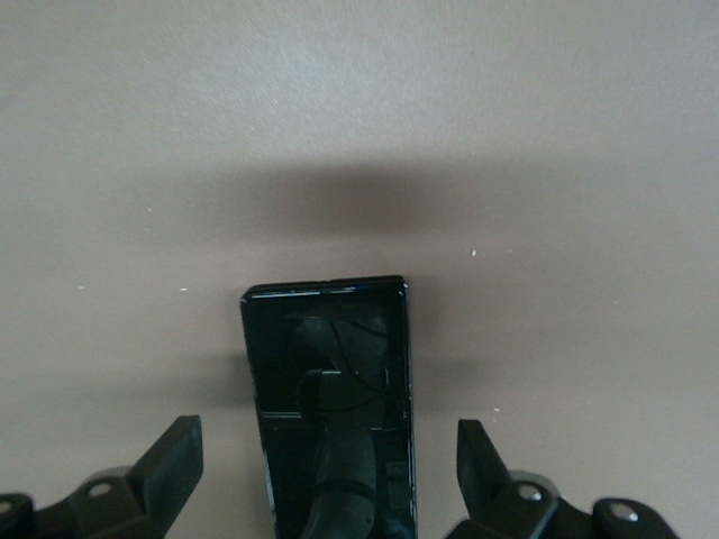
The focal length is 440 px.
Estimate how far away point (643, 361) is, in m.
0.203
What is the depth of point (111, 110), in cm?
16.8
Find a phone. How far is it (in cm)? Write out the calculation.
Pixel: (328, 341)
Edge pixels: (257, 413), (411, 407)
Span in pixels = sqrt((411 - 257)^2 + (413 - 407)^2) = 154 px
Real span: about 6.9 cm
Distance from the camera = focal length * real span / span in pixels = 440 * 6.9 / 154 = 19.7 cm
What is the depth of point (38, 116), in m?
0.168
